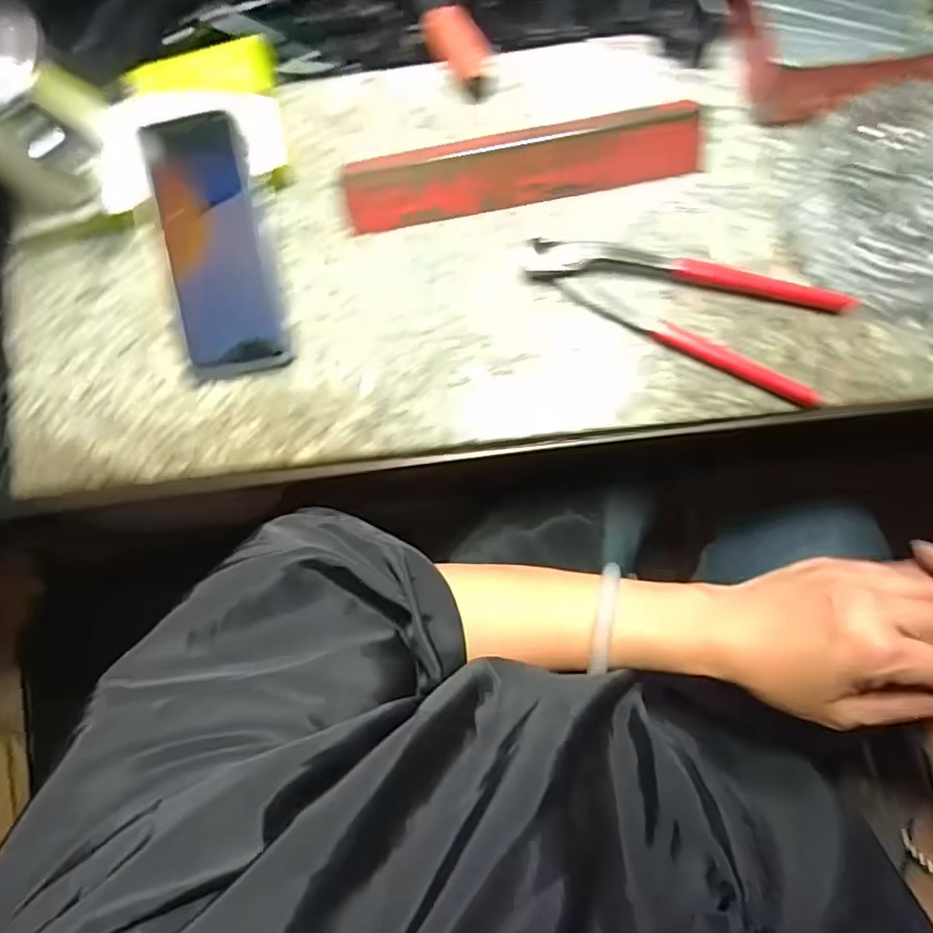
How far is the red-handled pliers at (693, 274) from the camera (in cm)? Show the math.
Edge pixels: (523, 267), (858, 304)
Real size across the view ≈ 20.5 cm
Apparent size = √((858 − 523)² + (304 − 267)²) = 337 px
Focal length ≈ 590 px
Depth = focal length × real size ÷ apparent size = 590 × 20.5 ÷ 337 = 35.9 cm
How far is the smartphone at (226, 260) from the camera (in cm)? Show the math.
Edge pixels: (189, 116), (245, 374)
Real size across the view ≈ 16.5 cm
Apparent size = √((245 − 189)² + (374 − 116)²) = 264 px
Depth = focal length × real size ÷ apparent size = 590 × 16.5 ÷ 264 = 36.9 cm
